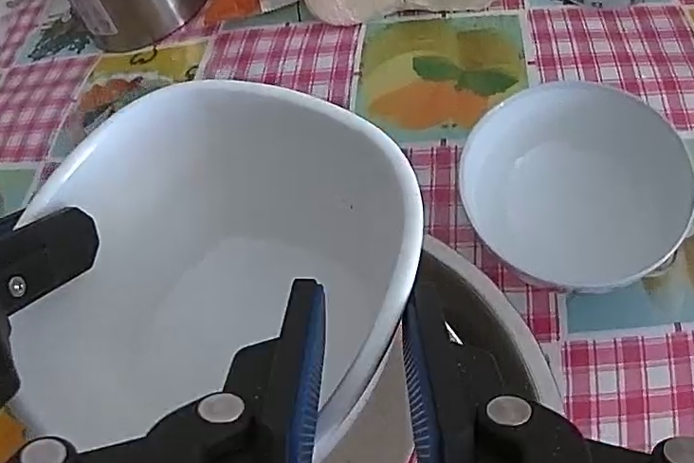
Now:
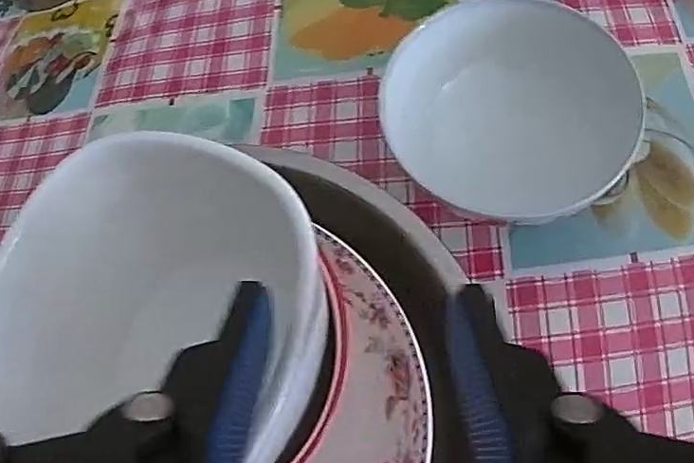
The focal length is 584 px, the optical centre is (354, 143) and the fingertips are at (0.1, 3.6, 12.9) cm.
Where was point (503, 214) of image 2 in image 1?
[565, 283]
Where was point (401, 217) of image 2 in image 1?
[476, 280]
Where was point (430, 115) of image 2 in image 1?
[504, 188]
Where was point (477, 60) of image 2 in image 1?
[546, 139]
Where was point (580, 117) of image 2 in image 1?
[637, 195]
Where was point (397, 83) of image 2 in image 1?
[475, 158]
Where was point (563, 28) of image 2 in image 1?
[624, 113]
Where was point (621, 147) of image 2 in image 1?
[674, 226]
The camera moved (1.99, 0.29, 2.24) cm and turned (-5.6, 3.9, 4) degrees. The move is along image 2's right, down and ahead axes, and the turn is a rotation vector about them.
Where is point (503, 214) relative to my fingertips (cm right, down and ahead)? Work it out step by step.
In image 1: (565, 283)
Lens distortion: too large to triangulate
Estimated depth ≈ 21.2 cm
Right of the camera ≈ 5.6 cm
Down from the camera ≈ 2.7 cm
Offset = (right, down, depth) − fingertips = (5.6, 2.7, 21.2) − (0.1, 3.6, 12.9) = (5.5, -0.9, 8.3) cm
Would closing now pinch that exact spot? no
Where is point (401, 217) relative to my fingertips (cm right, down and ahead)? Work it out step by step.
In image 1: (476, 280)
Lens distortion: too large to triangulate
Estimated depth ≈ 21.2 cm
Right of the camera = (x − centre x) × depth ÷ focal length = (401 − 354) × 21.2 ÷ 584 = 1.7 cm
Down from the camera = (y − centre y) × depth ÷ focal length = (217 − 143) × 21.2 ÷ 584 = 2.7 cm
Offset = (right, down, depth) − fingertips = (1.7, 2.7, 21.2) − (0.1, 3.6, 12.9) = (1.6, -0.9, 8.3) cm
Would closing now pinch that exact spot? no
